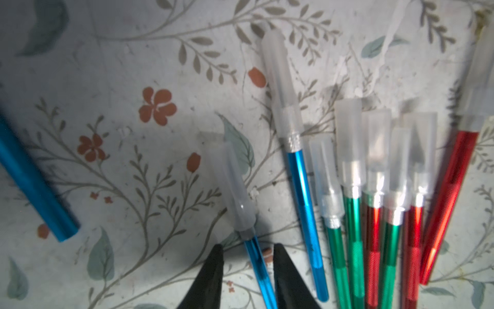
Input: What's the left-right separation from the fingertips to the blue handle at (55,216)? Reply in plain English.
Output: Estimate: 3.5 in to the left.
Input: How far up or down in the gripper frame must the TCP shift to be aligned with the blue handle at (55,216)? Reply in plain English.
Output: That's 1.1 in up, gripper frame.
